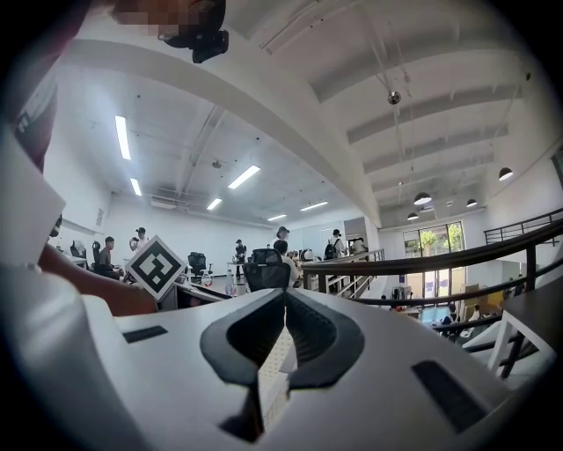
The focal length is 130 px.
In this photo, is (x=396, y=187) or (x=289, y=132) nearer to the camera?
(x=289, y=132)

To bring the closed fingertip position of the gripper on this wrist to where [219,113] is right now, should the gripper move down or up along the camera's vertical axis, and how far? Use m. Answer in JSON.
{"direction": "up", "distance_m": 2.085}

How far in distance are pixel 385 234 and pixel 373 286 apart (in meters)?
3.604

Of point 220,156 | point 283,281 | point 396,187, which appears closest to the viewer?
point 283,281

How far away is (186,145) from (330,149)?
315.8 centimetres

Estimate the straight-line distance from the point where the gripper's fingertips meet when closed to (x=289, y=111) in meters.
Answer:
1.496

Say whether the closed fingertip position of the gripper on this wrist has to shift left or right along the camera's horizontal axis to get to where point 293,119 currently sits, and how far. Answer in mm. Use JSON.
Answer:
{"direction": "right", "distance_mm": 83}

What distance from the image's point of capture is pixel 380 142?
2833 mm

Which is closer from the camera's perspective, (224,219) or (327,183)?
(327,183)

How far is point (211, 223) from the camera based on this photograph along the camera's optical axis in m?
5.434

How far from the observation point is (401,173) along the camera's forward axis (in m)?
3.873

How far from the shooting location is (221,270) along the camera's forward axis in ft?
17.384

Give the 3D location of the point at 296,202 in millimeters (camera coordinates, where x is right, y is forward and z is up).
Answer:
(562, 6412, 1019)

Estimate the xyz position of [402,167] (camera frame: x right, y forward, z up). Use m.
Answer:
(4.116, 3.581, 1.943)

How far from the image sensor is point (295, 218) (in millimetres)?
6358

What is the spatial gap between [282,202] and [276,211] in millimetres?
704

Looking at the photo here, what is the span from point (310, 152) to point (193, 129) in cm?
258.0

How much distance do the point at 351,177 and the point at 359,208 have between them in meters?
1.281

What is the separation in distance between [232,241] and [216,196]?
216.1cm

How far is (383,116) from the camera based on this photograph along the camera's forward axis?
2121 mm

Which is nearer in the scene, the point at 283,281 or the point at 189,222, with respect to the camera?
the point at 283,281

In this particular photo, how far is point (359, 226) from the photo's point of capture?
15.928 ft

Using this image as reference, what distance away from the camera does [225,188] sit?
486.8cm

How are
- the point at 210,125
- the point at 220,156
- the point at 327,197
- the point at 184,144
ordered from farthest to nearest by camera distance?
the point at 327,197 > the point at 220,156 > the point at 184,144 > the point at 210,125

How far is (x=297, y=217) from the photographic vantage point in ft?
20.667

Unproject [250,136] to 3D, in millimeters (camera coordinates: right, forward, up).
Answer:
(-814, 2721, 1996)

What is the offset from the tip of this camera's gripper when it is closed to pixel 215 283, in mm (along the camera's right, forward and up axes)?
(-2572, 4266, -2183)
